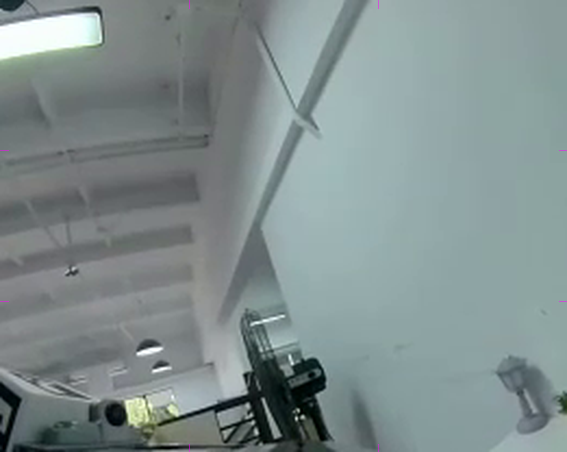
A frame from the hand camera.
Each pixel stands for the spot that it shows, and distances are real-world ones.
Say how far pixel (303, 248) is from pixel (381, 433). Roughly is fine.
About 3 feet, straight-line.
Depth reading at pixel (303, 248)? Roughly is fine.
It's about 6 feet away.
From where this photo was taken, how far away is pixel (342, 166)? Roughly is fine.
Its depth is about 4 feet.
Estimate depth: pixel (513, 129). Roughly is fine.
2 feet, roughly.
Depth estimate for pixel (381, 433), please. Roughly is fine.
Pixel (381, 433) sits about 4 feet away.
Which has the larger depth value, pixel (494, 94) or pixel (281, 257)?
It's pixel (281, 257).
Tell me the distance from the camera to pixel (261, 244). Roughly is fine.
It's about 8 feet away.
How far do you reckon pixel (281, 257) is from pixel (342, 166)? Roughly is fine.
Roughly 3 feet in a straight line.
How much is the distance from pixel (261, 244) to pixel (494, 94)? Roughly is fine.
The distance is about 7 feet.
